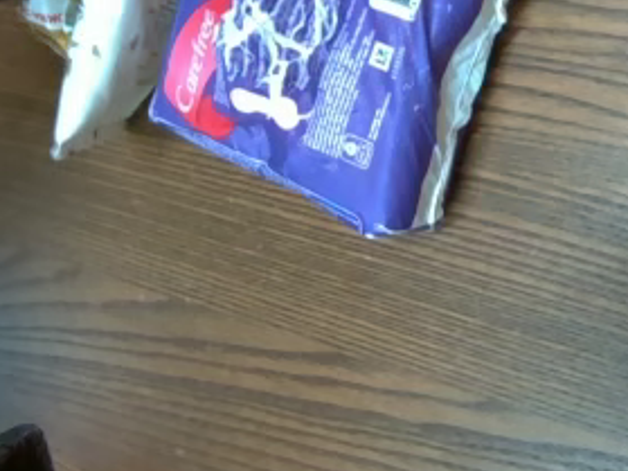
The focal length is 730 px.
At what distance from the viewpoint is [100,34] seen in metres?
0.338

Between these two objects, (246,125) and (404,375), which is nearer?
(246,125)

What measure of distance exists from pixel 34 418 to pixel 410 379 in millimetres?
265

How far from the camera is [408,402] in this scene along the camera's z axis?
32.1 cm

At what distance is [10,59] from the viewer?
45.0 cm

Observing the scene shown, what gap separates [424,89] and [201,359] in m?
0.206

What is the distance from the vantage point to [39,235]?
45.1cm

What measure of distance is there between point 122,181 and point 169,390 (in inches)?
4.52

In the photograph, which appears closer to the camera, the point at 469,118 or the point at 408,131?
the point at 408,131

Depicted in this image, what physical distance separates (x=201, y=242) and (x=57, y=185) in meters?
0.111

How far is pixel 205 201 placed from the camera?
37.5cm

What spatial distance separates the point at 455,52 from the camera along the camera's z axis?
0.825ft

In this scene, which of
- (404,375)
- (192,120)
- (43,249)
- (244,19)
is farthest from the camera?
(43,249)

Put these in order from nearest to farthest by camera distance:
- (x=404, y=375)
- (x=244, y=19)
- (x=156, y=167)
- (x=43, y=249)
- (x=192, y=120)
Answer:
(x=244, y=19) < (x=192, y=120) < (x=404, y=375) < (x=156, y=167) < (x=43, y=249)

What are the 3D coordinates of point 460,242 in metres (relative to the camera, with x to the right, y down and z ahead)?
(0.061, 0.003, 0.299)

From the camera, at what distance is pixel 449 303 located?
12.01 inches

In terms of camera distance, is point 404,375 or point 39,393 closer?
point 404,375

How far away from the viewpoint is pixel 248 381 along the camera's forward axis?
37.3 cm

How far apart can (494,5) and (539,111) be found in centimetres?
4.7

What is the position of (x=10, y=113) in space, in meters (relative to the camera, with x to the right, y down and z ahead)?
(-0.179, -0.073, 0.455)

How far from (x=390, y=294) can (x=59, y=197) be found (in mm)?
218

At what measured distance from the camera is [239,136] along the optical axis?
28.5 cm

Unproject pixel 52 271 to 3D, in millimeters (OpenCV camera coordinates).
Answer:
(-150, 20, 448)
